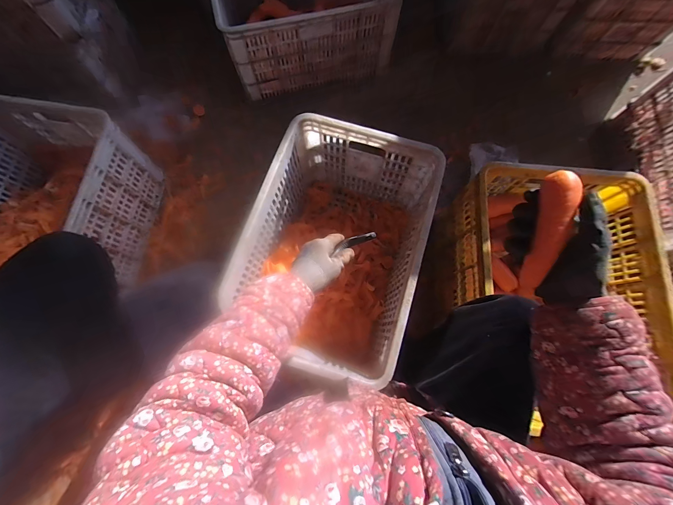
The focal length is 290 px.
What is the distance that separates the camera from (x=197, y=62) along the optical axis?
1085mm

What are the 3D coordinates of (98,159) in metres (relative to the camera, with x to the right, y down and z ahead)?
(-0.542, -0.212, 0.665)

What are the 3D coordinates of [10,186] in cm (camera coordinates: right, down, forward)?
(-85.9, -17.4, 77.0)

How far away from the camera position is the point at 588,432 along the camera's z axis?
29.1cm

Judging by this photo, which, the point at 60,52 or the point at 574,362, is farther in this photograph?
the point at 60,52

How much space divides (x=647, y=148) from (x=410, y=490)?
58.75 inches

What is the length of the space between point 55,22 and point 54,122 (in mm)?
218

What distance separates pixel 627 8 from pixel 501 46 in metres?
0.46

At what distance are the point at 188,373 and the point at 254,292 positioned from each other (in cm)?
11.1

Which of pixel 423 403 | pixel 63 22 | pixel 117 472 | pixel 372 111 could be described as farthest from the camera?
pixel 372 111

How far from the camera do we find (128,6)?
3.356ft

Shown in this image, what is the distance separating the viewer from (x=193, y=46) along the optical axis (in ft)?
3.53

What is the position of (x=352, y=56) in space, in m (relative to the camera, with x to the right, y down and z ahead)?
(0.053, -0.629, 0.940)

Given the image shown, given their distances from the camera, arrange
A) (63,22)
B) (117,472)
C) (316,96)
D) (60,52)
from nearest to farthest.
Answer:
(117,472), (63,22), (60,52), (316,96)

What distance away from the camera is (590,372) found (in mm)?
292

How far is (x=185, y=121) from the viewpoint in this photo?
98.3cm

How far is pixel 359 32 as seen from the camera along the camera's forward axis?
86.4cm

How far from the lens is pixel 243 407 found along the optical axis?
32.0 cm

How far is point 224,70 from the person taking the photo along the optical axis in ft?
3.49

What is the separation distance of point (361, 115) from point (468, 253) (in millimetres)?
754

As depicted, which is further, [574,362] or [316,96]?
[316,96]

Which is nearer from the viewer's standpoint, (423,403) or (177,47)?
(423,403)

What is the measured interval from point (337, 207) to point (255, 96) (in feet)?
1.54
